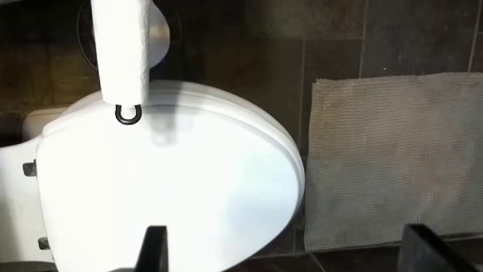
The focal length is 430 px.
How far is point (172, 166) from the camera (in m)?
0.686
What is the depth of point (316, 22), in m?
1.042
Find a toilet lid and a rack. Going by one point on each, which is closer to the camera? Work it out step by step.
Toilet lid: pixel (172, 189), depth ≈ 69.8 cm
Rack: pixel (128, 122), depth ≈ 49.0 cm
Comparison: 49.0 < 69.8
Closer to the camera: rack
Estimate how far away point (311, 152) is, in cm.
113.1
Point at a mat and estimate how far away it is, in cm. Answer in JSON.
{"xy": [415, 159], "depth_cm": 117.4}
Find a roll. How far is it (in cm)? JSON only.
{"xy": [122, 47], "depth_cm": 46.0}
